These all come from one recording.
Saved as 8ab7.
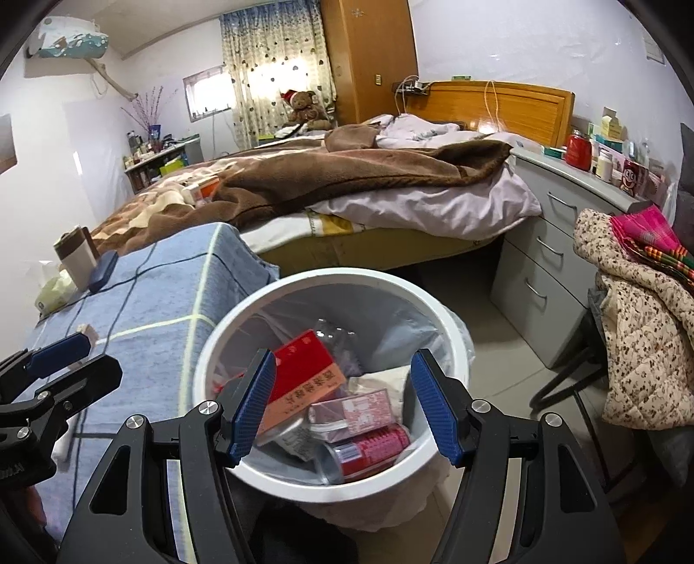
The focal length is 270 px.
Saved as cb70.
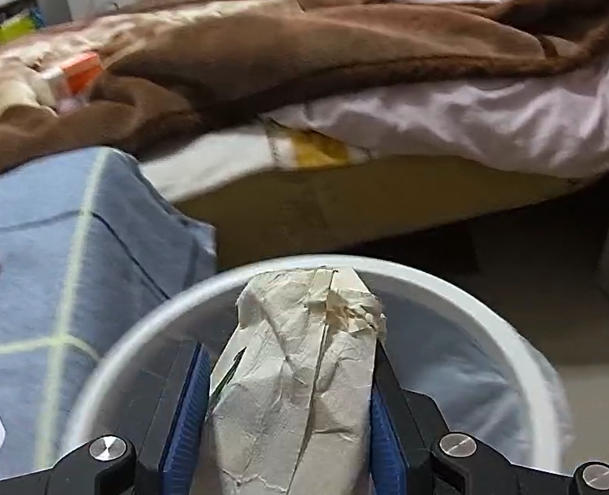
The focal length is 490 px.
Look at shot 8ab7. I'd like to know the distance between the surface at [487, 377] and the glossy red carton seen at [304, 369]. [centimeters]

about 67.8 cm

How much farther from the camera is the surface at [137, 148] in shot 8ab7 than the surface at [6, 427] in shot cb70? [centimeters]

158.6 cm

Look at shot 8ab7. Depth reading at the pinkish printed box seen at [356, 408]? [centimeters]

about 21.9 cm

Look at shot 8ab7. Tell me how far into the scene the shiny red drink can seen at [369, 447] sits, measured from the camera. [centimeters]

about 19.9 cm

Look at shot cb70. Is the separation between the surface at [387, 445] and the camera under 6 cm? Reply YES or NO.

NO

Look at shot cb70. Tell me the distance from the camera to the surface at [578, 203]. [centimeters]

about 107.1 cm

